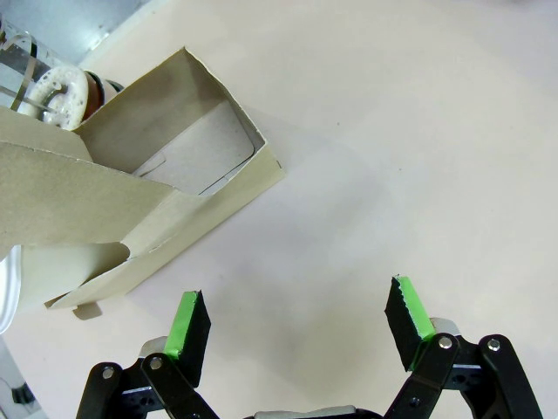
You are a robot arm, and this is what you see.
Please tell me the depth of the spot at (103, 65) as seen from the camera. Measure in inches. 11.0 inches.
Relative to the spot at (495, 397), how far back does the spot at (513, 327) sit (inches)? 5.6 inches.
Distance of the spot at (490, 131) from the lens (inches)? 8.7 inches.
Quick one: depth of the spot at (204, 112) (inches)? 9.9 inches.
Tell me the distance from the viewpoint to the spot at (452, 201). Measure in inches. 8.8 inches.
